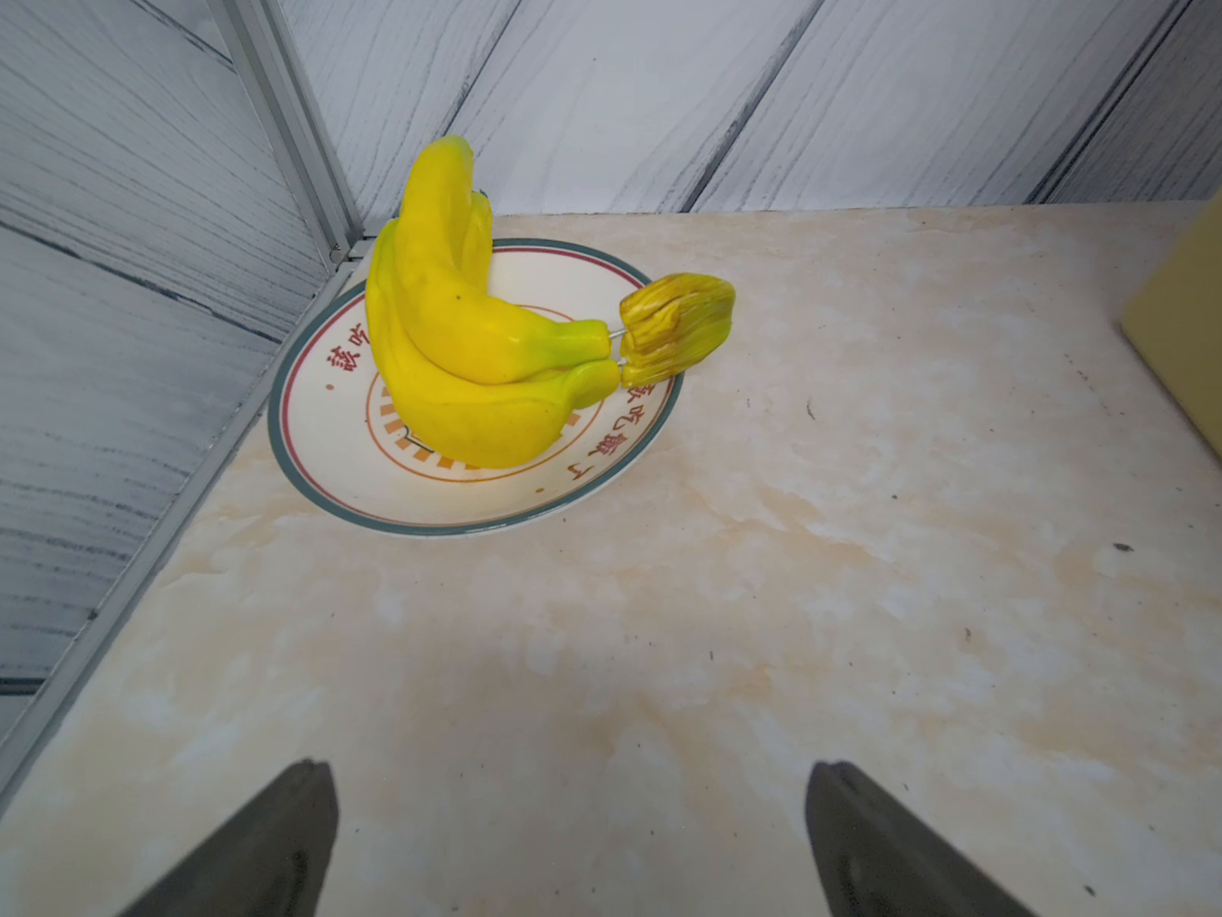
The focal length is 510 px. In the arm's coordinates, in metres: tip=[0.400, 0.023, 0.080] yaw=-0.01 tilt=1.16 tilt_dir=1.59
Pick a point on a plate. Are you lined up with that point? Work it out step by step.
Plate: pixel (355, 460)
Spot straight below the gripper: (573, 840)
Offset right in the picture ≈ -0.092 m
Offset up in the picture ≈ 0.132 m
Picture right, in the arm's axes = (cos(yaw), sin(yaw)) = (cos(-0.01), sin(-0.01)) = (1.000, -0.010)
Picture up, in the arm's axes = (-sin(yaw), cos(yaw)) = (0.010, 1.000)
Move = offset right * picture right + offset up * picture up = -0.092 * (1.000, -0.010) + 0.132 * (0.010, 1.000) = (-0.091, 0.133) m
Goal = tip + move = (0.400, 0.023) + (-0.091, 0.133) = (0.309, 0.156) m
Length of the move = sqrt((-0.091)^2 + 0.133^2) = 0.161 m
Lined up (within 0.02 m)? 0.161 >= 0.02, so no
